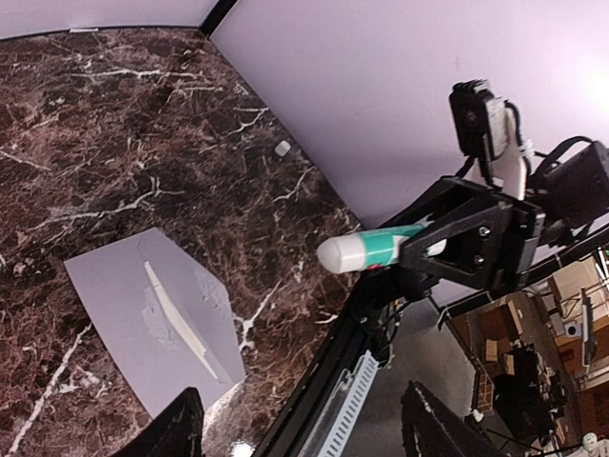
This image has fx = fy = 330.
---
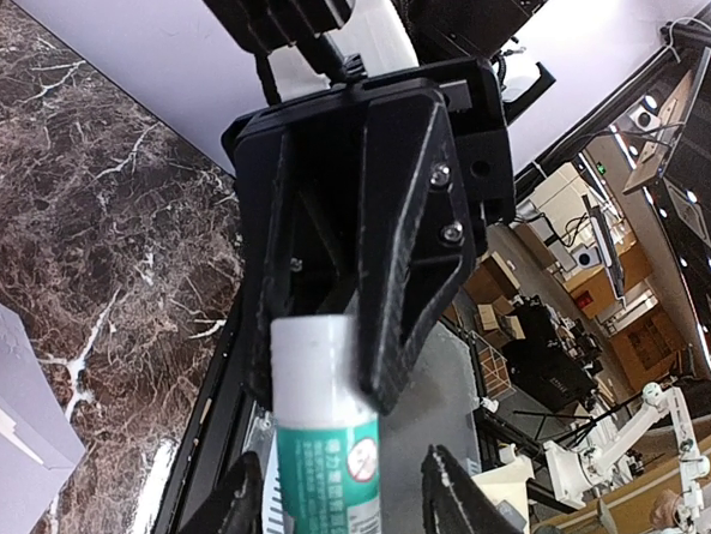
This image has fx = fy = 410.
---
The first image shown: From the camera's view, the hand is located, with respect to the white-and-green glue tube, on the left.
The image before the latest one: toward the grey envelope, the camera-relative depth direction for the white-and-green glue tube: farther
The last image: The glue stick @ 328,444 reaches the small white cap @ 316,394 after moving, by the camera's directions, 0.2 centimetres to the left, 1.0 centimetres up and 0.3 centimetres forward.
